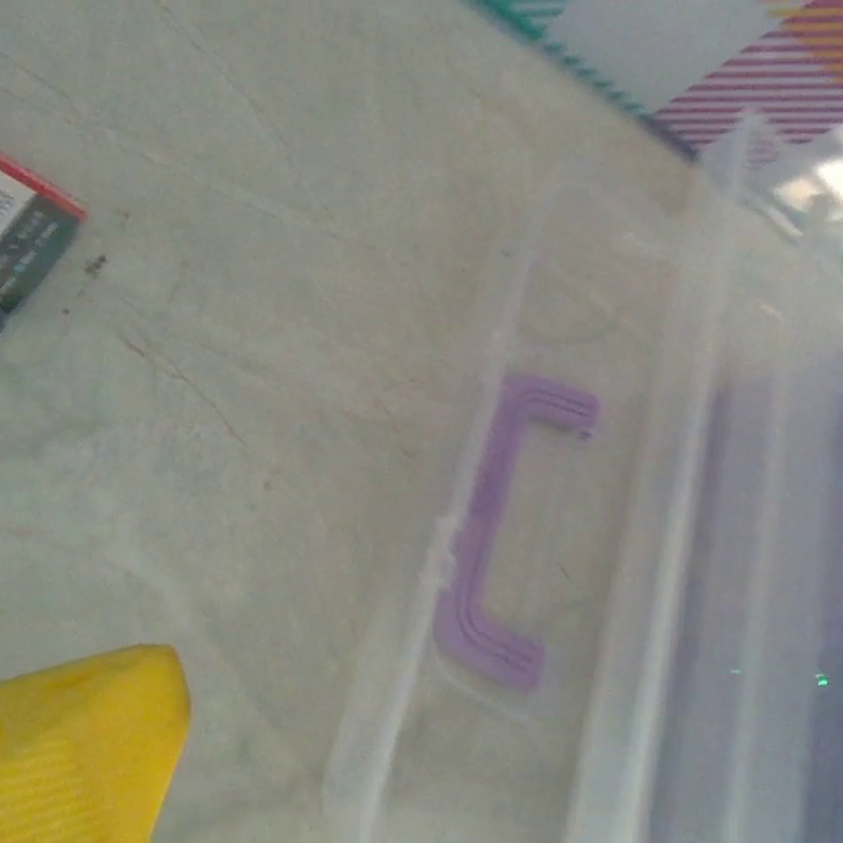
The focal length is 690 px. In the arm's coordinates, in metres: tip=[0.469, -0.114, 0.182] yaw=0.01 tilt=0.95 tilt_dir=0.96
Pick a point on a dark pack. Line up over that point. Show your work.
Dark pack: pixel (11, 229)
Going straight down, the gripper lands at: (202, 647)
Error right in the picture ≈ -0.068 m
Error up in the picture ≈ 0.111 m
Picture right, in the arm's axes = (cos(yaw), sin(yaw)) = (cos(0.01), sin(0.01)) = (1.000, 0.010)
Picture up, in the arm's axes = (-sin(yaw), cos(yaw)) = (-0.010, 1.000)
Move = error right × picture right + error up × picture up = -0.068 × (1.000, 0.010) + 0.111 × (-0.010, 1.000) = (-0.069, 0.110) m
Target = tip + move = (0.469, -0.114) + (-0.069, 0.110) = (0.400, -0.004) m
Distance to move = √((-0.069)² + 0.110²) = 0.130 m
Lined up already (within 0.02 m)? 0.130 ≥ 0.02, so no
